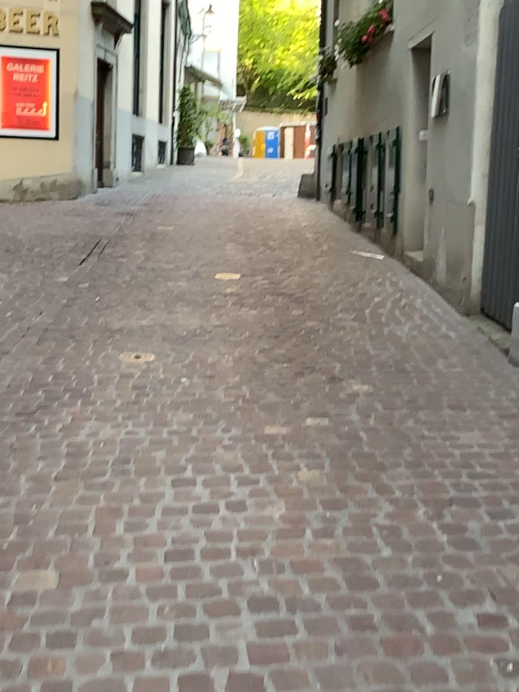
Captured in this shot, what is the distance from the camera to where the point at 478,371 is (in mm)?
4837

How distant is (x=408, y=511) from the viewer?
3.11 m

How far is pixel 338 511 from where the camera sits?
3100 millimetres

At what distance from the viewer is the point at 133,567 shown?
8.91 ft

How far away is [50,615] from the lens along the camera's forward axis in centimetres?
246

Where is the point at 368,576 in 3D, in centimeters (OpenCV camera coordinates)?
(30, 64, 267)

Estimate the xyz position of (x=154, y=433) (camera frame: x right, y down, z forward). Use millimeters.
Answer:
(-432, 357, 3858)

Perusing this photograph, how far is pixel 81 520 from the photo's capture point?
3032 millimetres

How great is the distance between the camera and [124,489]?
328 cm

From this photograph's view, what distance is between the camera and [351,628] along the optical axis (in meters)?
2.40

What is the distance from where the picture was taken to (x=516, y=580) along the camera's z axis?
2660 millimetres

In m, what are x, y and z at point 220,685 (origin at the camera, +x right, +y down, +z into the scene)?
(-0.09, 0.77, 2.18)
